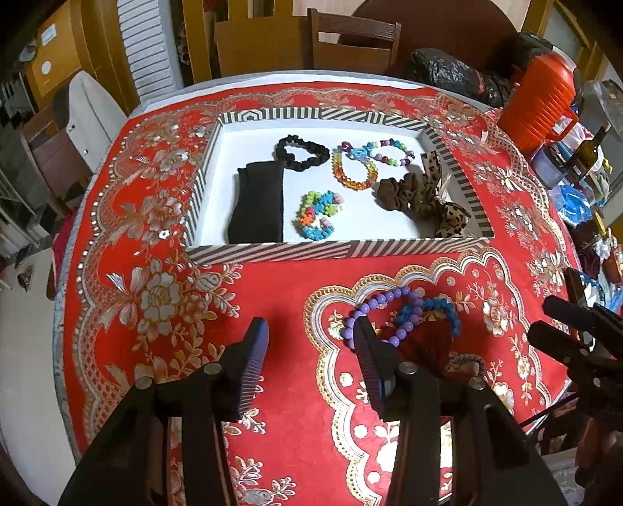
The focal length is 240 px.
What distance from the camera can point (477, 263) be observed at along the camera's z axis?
24.6 cm

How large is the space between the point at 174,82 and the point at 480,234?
121.2 cm

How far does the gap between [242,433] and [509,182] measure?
1.904ft

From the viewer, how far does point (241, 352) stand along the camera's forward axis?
0.089 meters

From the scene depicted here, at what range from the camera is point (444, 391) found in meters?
0.066

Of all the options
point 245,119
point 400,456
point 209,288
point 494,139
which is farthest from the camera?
point 494,139

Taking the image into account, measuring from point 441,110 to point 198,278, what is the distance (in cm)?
61.6

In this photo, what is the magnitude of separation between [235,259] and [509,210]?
0.430 m

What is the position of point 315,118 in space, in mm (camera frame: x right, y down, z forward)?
(5, -213, 310)

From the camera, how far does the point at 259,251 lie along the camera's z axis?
202 mm

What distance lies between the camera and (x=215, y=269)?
0.715ft

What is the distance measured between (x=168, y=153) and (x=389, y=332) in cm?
38.2

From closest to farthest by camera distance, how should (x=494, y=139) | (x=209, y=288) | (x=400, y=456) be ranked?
(x=400, y=456), (x=209, y=288), (x=494, y=139)

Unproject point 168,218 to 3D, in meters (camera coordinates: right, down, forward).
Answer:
(-0.167, -0.050, 0.240)

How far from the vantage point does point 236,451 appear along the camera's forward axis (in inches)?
5.73

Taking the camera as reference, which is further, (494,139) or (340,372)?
(494,139)

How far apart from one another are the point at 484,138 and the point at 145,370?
27.88 inches

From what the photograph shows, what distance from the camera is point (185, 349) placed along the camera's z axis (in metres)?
0.181

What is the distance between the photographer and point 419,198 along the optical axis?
0.247 metres

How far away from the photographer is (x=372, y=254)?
22.9 cm

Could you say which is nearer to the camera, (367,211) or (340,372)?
(340,372)

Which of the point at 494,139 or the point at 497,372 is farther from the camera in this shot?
the point at 494,139

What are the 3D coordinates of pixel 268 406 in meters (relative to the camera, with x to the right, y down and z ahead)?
(-0.036, 0.119, 0.168)
